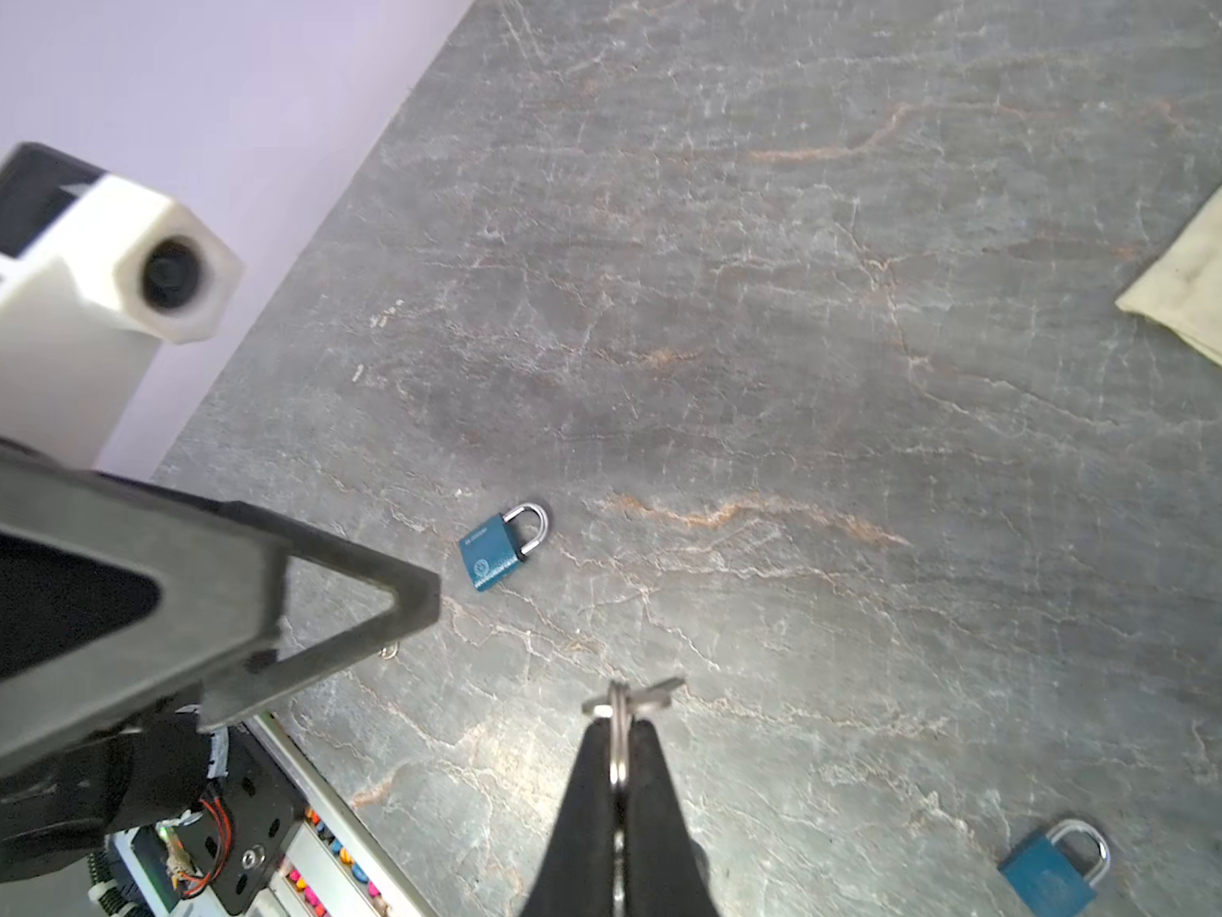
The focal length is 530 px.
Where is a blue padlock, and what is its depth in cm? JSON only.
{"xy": [1049, 882], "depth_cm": 22.2}
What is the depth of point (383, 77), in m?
0.583
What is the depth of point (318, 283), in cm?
52.4
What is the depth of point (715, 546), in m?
0.319
